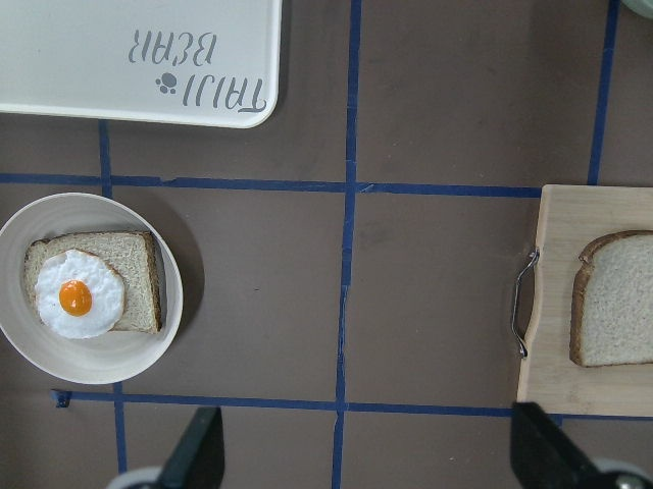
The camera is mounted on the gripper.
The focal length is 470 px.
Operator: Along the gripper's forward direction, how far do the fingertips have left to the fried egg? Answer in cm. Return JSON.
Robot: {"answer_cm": 30.3}
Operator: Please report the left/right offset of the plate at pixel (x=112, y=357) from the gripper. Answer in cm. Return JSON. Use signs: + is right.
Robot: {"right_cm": -24.1}
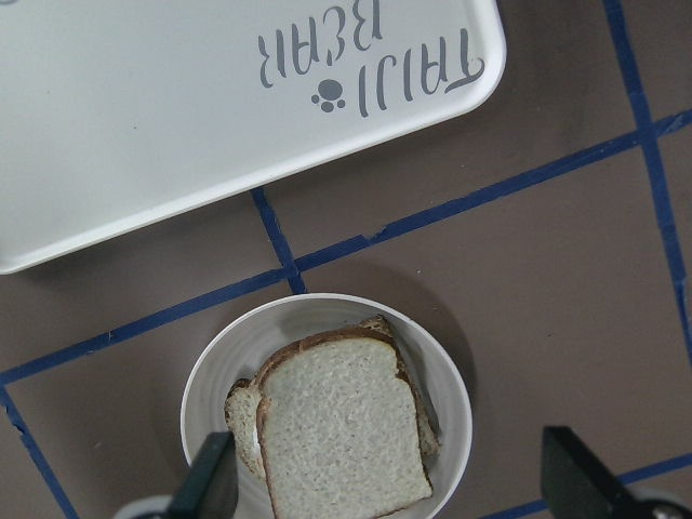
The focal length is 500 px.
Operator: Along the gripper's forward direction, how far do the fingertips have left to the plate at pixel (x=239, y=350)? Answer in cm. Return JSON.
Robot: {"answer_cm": 18.3}
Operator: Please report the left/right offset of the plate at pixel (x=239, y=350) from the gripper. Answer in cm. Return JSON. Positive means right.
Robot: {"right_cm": -8.7}
